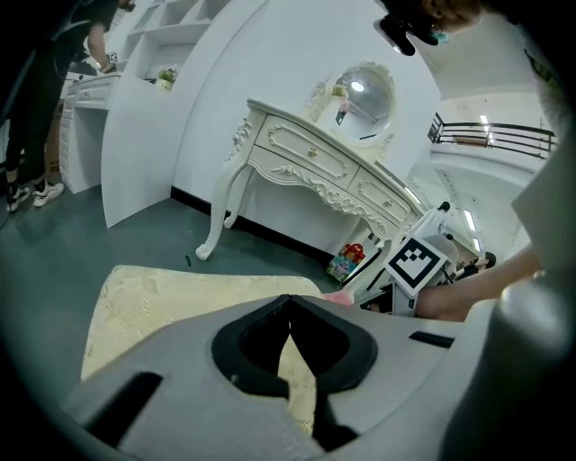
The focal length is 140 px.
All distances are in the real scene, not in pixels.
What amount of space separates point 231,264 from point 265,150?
611 millimetres

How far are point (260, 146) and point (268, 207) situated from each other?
577 mm

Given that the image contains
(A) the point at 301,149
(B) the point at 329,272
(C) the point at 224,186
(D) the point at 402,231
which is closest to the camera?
(A) the point at 301,149

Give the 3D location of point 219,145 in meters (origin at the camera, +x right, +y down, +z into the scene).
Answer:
(-0.466, -0.566, 0.786)

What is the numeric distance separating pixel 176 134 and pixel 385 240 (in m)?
1.48

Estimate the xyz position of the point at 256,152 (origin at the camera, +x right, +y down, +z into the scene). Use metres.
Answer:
(-0.112, -0.275, 0.451)

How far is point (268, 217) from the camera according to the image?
1.03 meters

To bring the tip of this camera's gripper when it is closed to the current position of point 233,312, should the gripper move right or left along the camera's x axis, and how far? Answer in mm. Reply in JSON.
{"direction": "left", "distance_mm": 42}

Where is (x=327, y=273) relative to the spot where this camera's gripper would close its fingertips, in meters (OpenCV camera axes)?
(0.325, 0.327, 0.989)

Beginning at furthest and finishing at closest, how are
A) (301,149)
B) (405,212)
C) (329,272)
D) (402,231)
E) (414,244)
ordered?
(329,272)
(402,231)
(405,212)
(301,149)
(414,244)

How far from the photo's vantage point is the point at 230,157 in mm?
448

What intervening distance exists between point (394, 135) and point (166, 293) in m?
1.30

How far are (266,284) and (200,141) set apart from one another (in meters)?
1.06

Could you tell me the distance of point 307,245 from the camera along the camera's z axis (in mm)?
1145

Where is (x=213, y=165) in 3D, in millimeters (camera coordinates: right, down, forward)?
(-524, -448, 846)

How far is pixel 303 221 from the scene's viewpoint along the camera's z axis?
1058 mm

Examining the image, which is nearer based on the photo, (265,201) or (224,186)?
(224,186)

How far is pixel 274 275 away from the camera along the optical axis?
82.6 cm

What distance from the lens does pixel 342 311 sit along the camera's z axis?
0.08 metres

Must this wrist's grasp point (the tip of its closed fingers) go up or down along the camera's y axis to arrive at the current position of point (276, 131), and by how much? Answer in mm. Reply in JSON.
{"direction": "up", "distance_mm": 383}

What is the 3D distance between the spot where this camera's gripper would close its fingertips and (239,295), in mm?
95

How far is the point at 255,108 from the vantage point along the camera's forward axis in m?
0.38

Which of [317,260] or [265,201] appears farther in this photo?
[317,260]

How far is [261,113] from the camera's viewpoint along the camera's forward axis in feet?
1.28

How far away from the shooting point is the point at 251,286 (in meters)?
0.18

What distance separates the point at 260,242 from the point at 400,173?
1.24 metres

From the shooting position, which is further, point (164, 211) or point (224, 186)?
point (164, 211)
